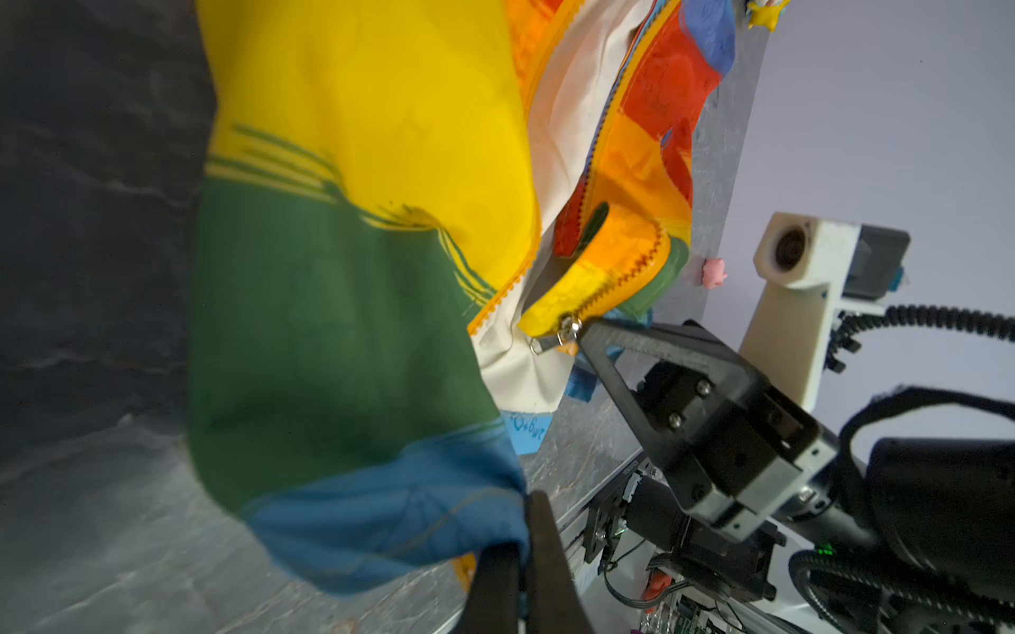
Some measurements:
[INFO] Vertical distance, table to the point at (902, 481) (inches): 6.9
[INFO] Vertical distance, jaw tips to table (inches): 2.9
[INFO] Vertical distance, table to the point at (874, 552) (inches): 7.0
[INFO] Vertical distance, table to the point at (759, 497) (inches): 4.9
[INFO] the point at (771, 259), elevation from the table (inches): 4.1
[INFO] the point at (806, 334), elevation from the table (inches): 5.0
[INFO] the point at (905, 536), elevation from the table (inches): 7.1
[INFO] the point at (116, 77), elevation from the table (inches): 0.0
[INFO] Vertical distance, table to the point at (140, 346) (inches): 0.0
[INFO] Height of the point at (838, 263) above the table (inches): 5.1
